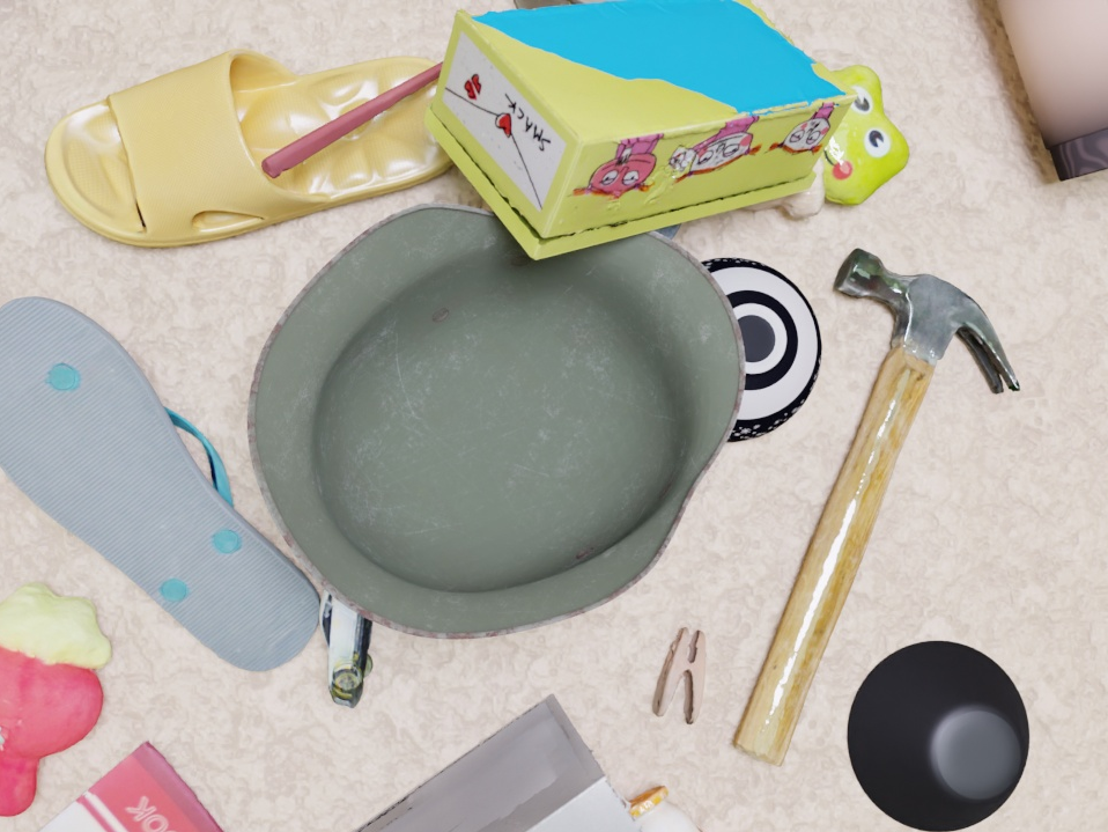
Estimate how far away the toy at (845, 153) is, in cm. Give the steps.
Edges: (873, 69), (788, 215)
Real size parallel to the image plane ≈ 11.0 cm
Apparent size = sqrt((873 - 788)^2 + (215 - 69)^2) = 169 px
Focal length ≈ 1060 px
Depth = focal length * real size / apparent size = 1060 * 11.0 / 169 = 69.0 cm
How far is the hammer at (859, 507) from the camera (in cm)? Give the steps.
Edges: (882, 263), (771, 765)
Real size parallel to the image plane ≈ 33.3 cm
Apparent size = sqrt((882 - 771)^2 + (765 - 263)^2) = 514 px
Depth = focal length * real size / apparent size = 1060 * 33.3 / 514 = 68.7 cm
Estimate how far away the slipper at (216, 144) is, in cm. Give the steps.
Edges: (56, 196), (432, 90)
Real size parallel to the image plane ≈ 23.8 cm
Apparent size = sqrt((432 - 56)^2 + (196 - 90)^2) = 391 px
Depth = focal length * real size / apparent size = 1060 * 23.8 / 391 = 64.5 cm
